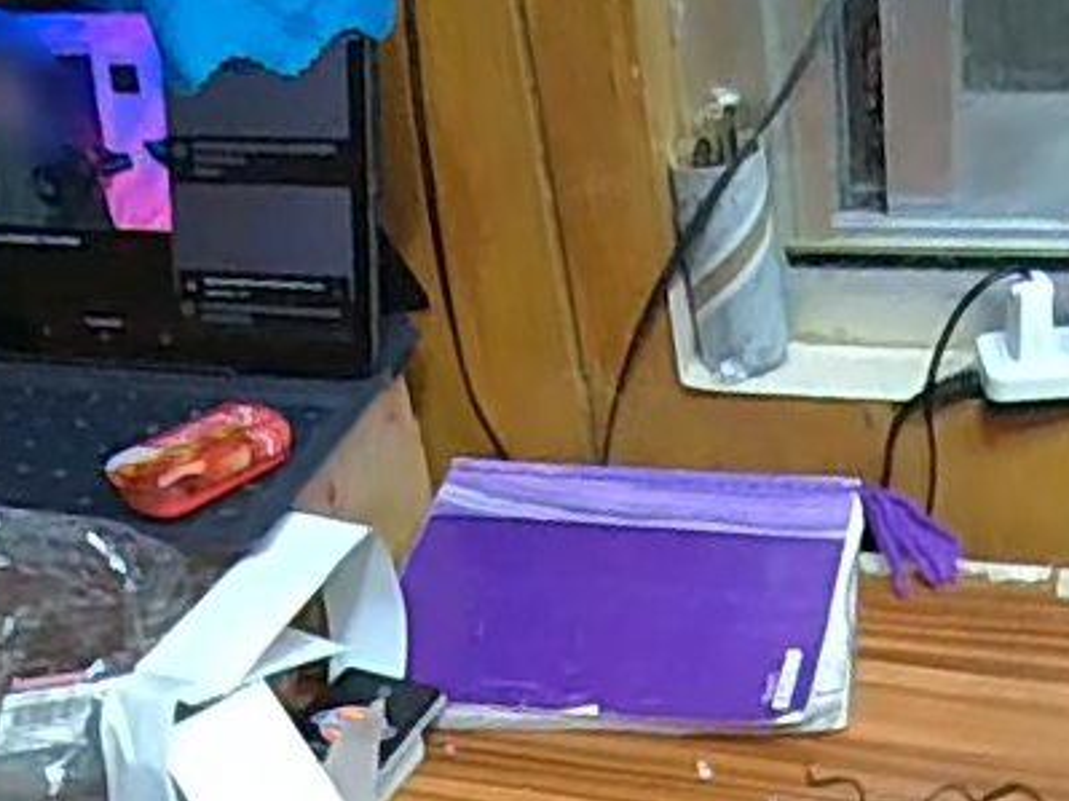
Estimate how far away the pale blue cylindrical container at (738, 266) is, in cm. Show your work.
Opposite edges: (716, 167), (748, 380)
True size ≈ 9.6 cm
Size in pixels = √((748 - 716)² + (380 - 167)²) = 215 px
Focal length ≈ 1490 px
Distance = focal length × true size / size in pixels = 1490 × 9.6 / 215 = 66.5 cm
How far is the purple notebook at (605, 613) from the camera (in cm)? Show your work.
Opposite edges: (401, 589), (856, 613)
True size ≈ 20.1 cm
Size in pixels = √((856 - 401)² + (613 - 589)²) = 456 px
Distance = focal length × true size / size in pixels = 1490 × 20.1 / 456 = 65.7 cm
